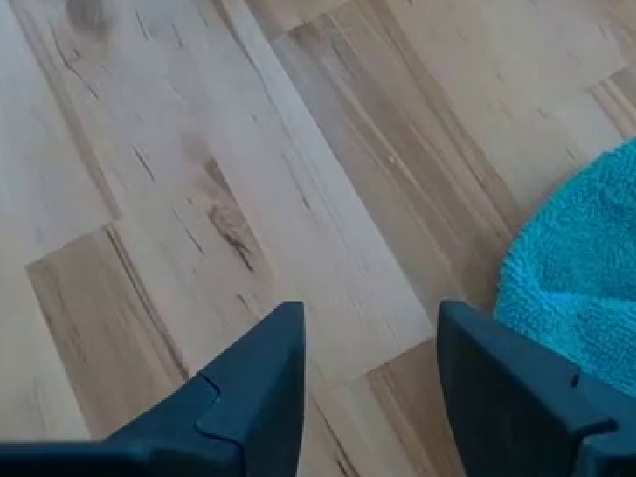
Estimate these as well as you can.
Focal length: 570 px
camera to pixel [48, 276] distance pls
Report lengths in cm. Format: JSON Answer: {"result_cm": 23.0}
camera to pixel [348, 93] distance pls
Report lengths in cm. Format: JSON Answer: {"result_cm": 24.1}
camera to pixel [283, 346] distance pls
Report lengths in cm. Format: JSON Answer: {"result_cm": 8.3}
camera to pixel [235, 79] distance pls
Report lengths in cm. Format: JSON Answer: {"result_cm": 24.7}
